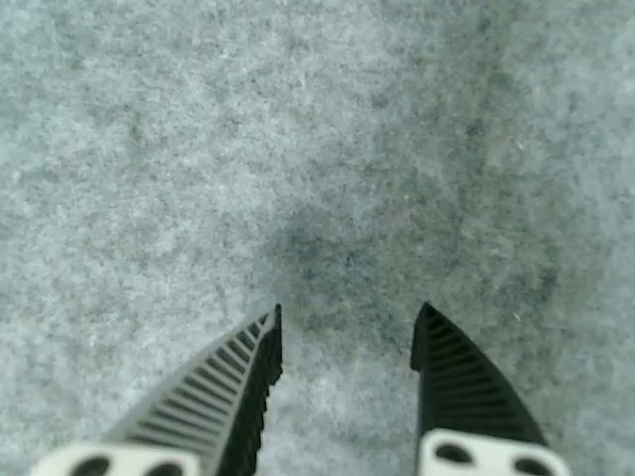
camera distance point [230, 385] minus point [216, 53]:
-4 cm
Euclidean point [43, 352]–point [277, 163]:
9 cm
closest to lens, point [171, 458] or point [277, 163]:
point [171, 458]
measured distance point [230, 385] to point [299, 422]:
6 cm
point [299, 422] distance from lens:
14 cm
